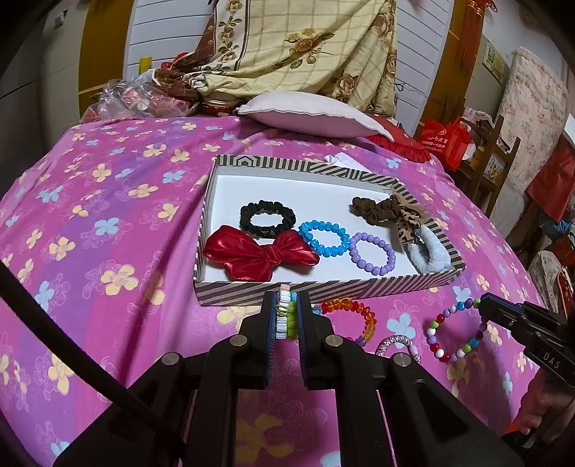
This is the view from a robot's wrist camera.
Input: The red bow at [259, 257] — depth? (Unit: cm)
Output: 20 cm.
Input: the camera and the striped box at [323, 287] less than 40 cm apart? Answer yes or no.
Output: Yes.
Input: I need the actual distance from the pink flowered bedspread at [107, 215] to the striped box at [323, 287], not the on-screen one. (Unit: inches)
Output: 11 in.
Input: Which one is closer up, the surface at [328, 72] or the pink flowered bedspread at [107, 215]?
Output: The pink flowered bedspread at [107, 215].
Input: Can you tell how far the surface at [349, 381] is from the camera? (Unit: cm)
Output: 6 cm.
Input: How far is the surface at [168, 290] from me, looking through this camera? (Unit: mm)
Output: 179 mm.
